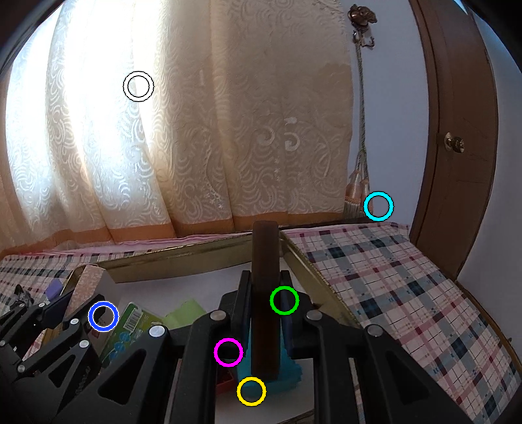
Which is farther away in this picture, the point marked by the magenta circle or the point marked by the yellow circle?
the point marked by the yellow circle

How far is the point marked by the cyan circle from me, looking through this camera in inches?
17.3 in

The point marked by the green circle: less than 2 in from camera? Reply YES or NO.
NO

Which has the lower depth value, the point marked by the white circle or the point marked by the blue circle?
the point marked by the blue circle

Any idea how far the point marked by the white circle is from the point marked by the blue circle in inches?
11.8 in

